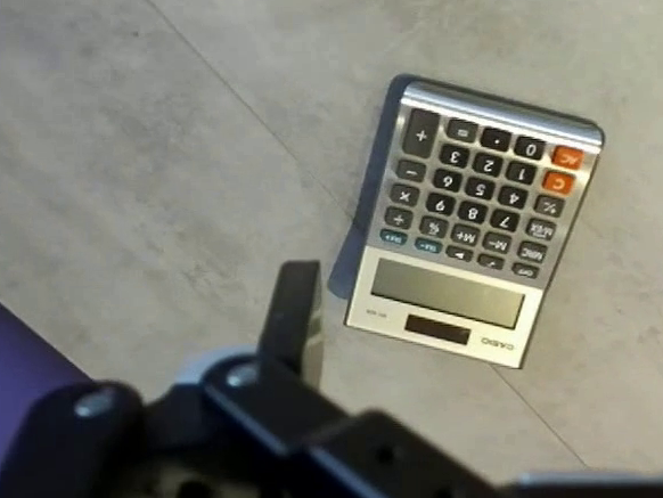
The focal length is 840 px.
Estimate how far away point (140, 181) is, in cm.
45.3
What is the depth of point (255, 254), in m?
0.468
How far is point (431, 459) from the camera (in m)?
0.090
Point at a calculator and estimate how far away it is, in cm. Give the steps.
Pixel: (492, 157)
Edge pixels: (377, 199), (562, 248)
Size in pixels = √((562 − 377)² + (248 − 199)²) = 191 px
Physical size ≈ 9.7 cm
Depth = focal length × physical size / size in pixels = 840 × 9.7 / 191 = 42.7 cm
